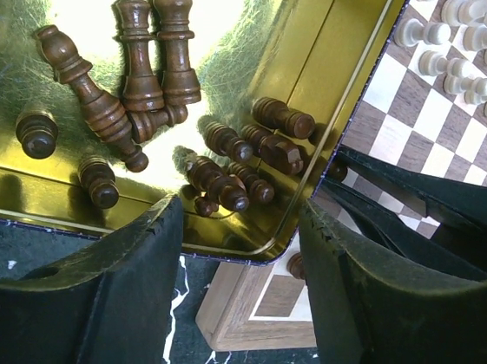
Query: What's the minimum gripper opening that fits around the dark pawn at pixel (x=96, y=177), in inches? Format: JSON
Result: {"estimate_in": 0.6}
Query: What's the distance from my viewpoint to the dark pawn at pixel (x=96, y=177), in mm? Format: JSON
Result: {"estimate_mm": 162}
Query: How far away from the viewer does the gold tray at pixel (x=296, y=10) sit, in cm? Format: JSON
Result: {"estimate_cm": 19.8}
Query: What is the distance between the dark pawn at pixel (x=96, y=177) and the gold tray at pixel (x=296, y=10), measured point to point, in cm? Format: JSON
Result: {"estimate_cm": 13.1}
